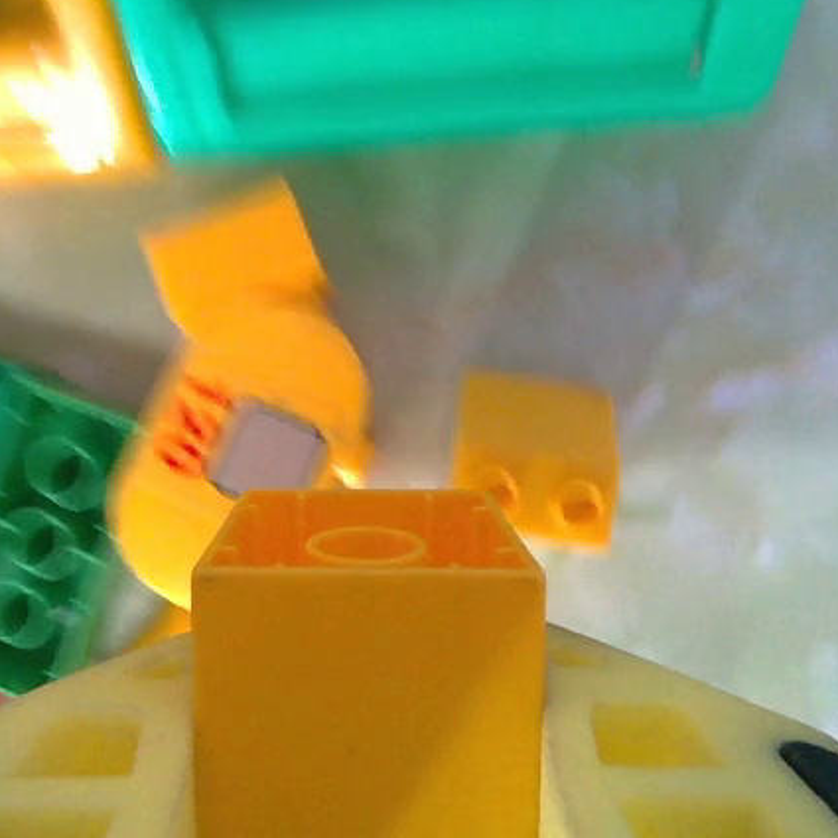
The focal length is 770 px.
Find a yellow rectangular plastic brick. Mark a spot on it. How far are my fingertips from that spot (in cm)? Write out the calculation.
Where the fingertips would meet: at (363, 666), depth ≈ 9.3 cm
Yellow rectangular plastic brick: at (371, 622), depth ≈ 6.8 cm
Ahead = object depth - fingertip depth = 6.8 - 9.3 = -2.5 cm
Right of the fingertips ≈ 0.0 cm
Down from the fingertips ≈ -1.4 cm
Distance = √(ahead² + right² + down²) = √((-2.5)² + 0.0² + (-1.4)²) = 2.9 cm
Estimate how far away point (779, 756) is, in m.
0.061
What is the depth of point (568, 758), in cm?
6.2
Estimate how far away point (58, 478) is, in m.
0.166
